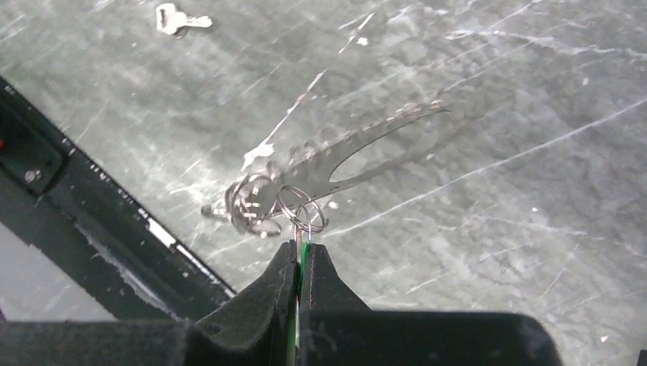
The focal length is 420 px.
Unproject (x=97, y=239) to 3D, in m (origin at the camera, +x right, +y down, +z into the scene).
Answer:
(-0.232, 0.058, 0.421)

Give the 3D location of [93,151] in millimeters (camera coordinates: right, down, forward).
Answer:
(-227, -31, 409)

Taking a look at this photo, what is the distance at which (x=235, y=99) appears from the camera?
0.38 meters

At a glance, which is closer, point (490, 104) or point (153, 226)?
point (490, 104)

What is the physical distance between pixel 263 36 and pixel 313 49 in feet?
0.15

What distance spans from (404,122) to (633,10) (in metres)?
0.18

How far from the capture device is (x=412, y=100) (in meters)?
0.35

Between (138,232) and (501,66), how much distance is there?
367 millimetres

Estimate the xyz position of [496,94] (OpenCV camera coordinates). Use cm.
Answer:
(14.0, -7.1, 33.9)

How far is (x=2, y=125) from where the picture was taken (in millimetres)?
409

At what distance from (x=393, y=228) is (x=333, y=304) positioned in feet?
0.96

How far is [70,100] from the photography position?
1.322 ft

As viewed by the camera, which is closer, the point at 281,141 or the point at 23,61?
the point at 281,141

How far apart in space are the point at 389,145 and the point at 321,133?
6.0 centimetres

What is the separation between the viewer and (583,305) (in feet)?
1.17

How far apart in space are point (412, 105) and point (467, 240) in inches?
4.97

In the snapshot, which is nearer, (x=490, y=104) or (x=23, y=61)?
(x=490, y=104)

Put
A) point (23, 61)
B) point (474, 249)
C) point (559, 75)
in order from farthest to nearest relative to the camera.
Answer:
1. point (23, 61)
2. point (474, 249)
3. point (559, 75)

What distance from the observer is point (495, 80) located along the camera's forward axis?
337 millimetres

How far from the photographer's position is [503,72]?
0.34 meters

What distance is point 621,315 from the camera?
0.35 meters

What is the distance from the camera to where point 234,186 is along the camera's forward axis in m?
0.39

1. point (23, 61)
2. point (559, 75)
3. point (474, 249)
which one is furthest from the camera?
point (23, 61)
